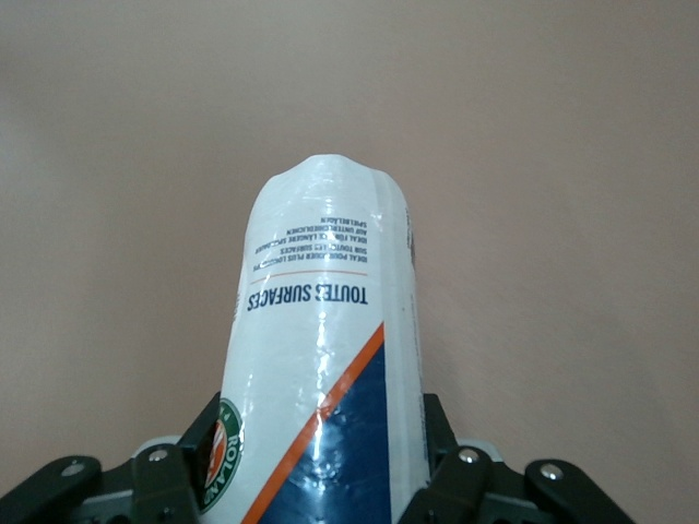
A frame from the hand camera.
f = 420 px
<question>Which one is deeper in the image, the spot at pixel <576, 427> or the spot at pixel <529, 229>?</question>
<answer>spot at pixel <529, 229></answer>
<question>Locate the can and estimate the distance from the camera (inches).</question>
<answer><328, 285>, 5 in</answer>
